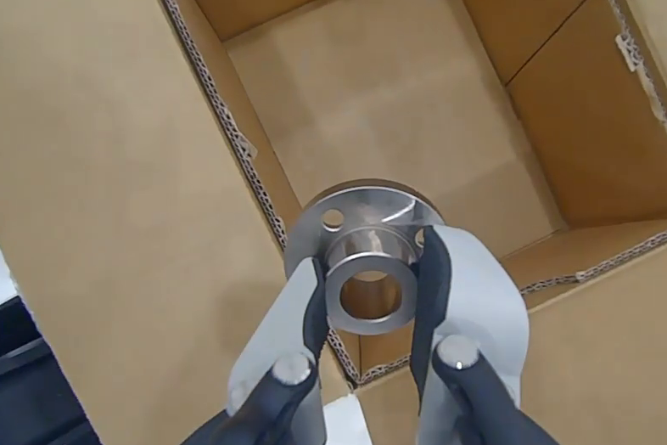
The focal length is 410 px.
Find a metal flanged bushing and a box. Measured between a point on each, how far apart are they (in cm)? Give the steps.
Metal flanged bushing: pixel (361, 228), depth ≈ 13.0 cm
Box: pixel (602, 45), depth ≈ 24.3 cm
Gap in the image plane ≈ 19.4 cm
Depth gap = 24.3 - 13.0 = 11.3 cm
Total distance = √(gap in the image plane² + depth gap²) = √(19.4² + 11.3²) = 22.5 cm
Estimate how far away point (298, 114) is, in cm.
36.2
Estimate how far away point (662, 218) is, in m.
0.250
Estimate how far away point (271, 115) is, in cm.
36.1
